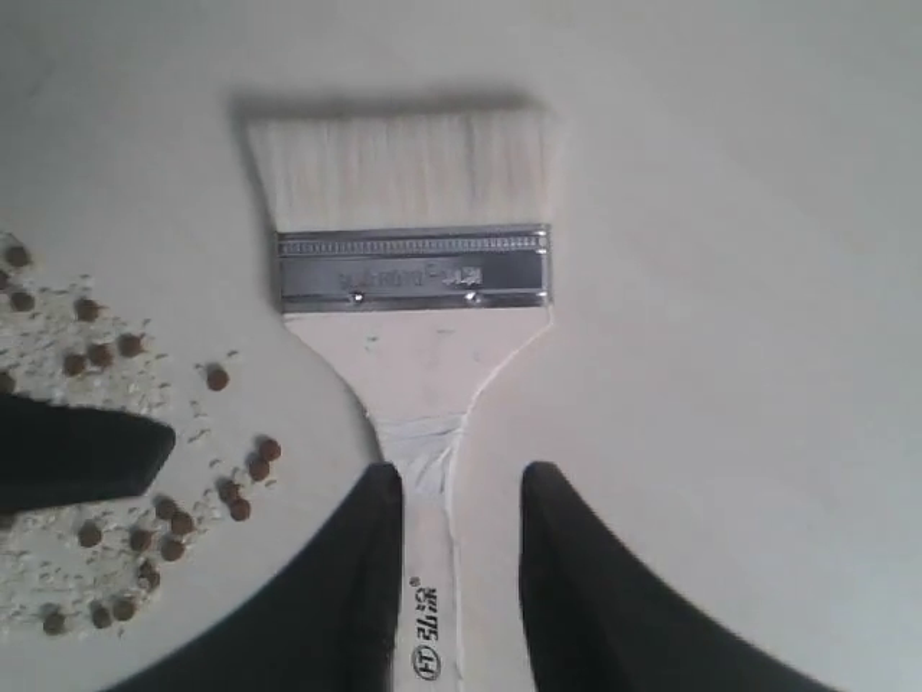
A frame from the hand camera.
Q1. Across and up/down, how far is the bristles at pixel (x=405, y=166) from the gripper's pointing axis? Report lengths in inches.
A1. left 0.7 in; up 1.3 in

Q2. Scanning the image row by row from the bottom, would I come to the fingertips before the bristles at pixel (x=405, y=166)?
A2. yes

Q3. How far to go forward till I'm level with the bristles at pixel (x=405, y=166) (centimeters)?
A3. 15.8 cm

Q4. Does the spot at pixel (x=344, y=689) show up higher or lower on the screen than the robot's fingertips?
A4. lower

